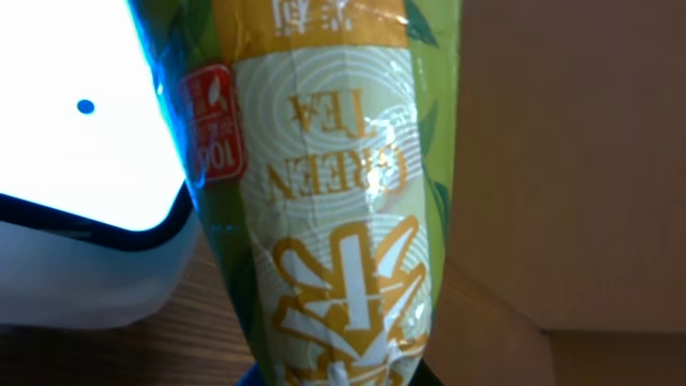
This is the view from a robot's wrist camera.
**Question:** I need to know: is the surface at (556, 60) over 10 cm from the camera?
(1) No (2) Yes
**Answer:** (2)

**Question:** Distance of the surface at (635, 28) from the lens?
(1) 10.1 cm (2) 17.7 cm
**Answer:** (2)

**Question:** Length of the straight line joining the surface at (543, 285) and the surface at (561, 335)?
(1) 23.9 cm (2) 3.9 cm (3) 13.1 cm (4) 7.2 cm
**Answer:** (1)

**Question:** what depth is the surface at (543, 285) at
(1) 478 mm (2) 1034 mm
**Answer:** (1)

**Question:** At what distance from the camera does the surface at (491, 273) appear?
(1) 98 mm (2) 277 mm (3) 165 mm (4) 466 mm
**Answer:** (4)

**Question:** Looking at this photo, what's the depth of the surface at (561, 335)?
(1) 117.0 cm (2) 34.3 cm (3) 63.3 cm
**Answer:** (3)

